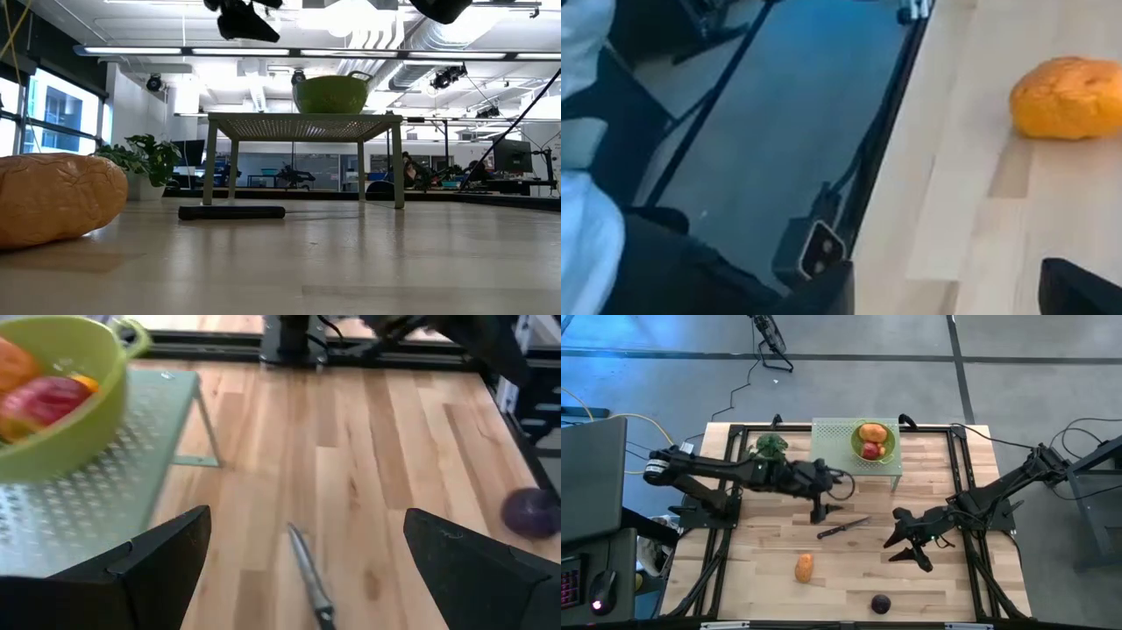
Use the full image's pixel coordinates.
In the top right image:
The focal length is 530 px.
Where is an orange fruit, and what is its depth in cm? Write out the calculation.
Location: (1070, 98)
Endpoints: (1073, 56), (1073, 139)
Span in the image = 139 − 56 = 83 px
True span ≈ 6.1 cm
Depth = focal length × true span ÷ span in the image = 530 × 6.1 ÷ 83 = 39.0 cm
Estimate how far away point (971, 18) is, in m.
0.55
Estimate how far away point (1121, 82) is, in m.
0.37
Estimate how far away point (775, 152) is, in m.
1.91
